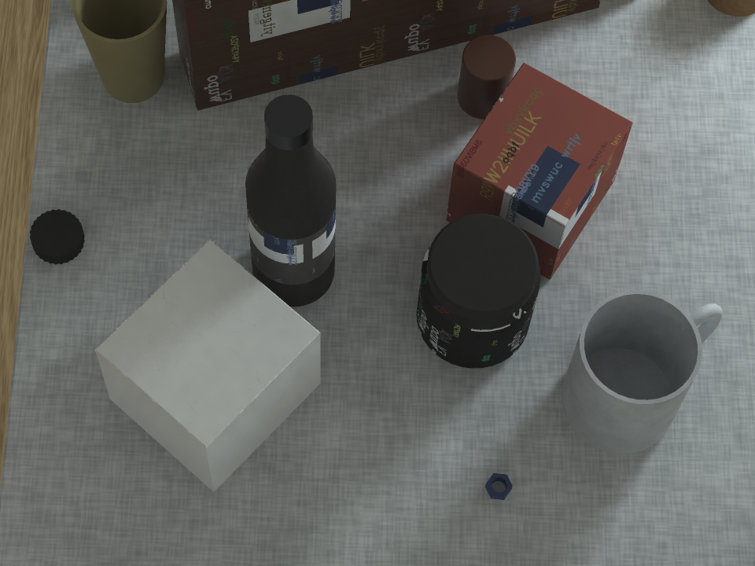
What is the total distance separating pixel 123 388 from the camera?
1256 mm

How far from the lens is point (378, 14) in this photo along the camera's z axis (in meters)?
1.36

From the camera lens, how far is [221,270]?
4.116 ft

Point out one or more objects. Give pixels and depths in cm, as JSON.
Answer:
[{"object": "cup", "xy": [130, 57], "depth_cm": 133.9}, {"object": "bottle", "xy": [292, 207], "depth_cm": 121.2}]

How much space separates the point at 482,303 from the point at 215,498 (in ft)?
0.76

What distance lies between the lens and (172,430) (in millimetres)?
1240

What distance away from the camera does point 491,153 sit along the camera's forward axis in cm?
130.0

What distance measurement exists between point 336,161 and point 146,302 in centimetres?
22.3

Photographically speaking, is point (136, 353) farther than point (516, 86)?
No

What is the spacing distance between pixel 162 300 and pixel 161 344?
32 millimetres

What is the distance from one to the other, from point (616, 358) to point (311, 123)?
1.054 ft

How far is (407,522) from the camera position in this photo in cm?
128.8

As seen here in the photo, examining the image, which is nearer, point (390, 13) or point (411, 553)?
point (411, 553)

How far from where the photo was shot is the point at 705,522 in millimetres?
1294

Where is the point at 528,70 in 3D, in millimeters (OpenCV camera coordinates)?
(108, -151, 1328)

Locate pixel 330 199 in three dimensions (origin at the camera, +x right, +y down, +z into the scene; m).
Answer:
(-0.031, -0.055, 1.230)

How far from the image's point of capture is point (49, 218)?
53.49 inches
